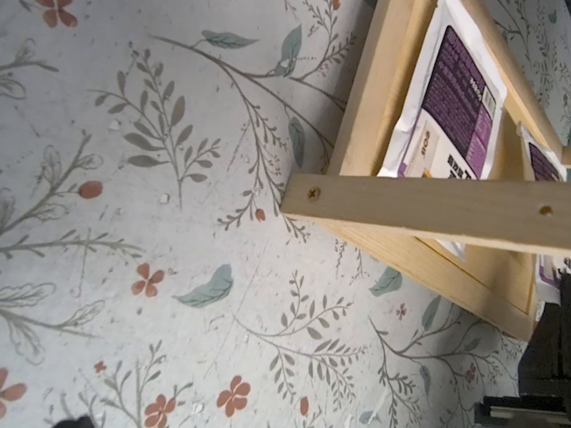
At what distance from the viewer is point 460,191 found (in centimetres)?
14.5

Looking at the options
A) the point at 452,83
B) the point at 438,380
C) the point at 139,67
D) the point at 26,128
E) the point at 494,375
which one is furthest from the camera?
the point at 494,375

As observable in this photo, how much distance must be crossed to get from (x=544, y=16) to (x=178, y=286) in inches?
17.37

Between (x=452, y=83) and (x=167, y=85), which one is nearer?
(x=167, y=85)

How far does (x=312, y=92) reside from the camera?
8.55 inches

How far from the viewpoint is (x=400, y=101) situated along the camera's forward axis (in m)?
0.23

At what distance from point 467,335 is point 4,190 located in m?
0.33

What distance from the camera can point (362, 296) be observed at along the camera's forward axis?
254 mm

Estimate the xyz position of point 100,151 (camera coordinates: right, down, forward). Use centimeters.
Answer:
(-6.3, -2.0, 15.1)

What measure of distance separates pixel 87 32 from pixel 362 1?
0.15 metres

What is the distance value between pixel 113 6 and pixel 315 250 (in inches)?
5.37

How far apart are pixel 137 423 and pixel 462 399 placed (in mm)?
276

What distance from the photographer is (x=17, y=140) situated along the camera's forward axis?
13.5 cm

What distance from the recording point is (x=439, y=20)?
0.24 m

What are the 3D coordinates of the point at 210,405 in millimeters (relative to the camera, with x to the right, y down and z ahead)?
(-31, 76, 190)

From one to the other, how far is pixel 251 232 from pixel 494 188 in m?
0.10

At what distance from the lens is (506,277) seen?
0.34 metres

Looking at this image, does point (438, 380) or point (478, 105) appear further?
point (438, 380)

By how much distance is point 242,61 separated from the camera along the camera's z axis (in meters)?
0.19

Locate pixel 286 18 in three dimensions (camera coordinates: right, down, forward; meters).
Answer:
(0.001, -0.087, 0.202)

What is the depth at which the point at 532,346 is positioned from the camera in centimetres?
29.1

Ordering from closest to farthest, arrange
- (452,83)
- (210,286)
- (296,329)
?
(210,286), (296,329), (452,83)

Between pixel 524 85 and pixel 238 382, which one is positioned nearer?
pixel 238 382
